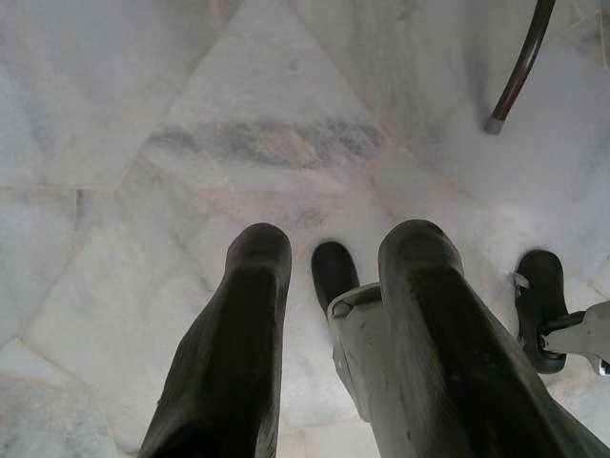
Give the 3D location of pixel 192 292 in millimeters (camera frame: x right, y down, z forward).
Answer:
(-188, 101, 626)

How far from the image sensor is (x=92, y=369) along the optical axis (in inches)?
24.96

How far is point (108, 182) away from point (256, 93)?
0.28 meters

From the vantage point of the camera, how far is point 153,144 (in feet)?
2.03

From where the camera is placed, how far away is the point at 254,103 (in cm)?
61.2

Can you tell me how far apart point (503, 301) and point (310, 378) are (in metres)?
0.33

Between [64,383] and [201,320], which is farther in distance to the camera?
[64,383]

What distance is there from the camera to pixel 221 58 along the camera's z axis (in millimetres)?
612

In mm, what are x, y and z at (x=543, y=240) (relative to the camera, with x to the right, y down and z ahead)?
(373, 18, 611)

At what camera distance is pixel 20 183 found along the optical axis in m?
0.63

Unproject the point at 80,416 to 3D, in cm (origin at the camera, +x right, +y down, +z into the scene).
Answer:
(-37.7, 30.9, 63.6)

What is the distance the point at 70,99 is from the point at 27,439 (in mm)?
563

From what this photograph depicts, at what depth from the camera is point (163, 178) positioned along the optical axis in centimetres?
62.1

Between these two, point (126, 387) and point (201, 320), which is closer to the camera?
point (201, 320)

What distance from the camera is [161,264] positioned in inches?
24.63

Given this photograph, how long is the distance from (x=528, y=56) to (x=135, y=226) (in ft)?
2.05

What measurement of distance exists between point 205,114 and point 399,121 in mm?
308

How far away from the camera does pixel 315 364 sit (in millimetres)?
621

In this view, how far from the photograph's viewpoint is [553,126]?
0.60 meters

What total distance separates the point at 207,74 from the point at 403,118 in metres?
0.32
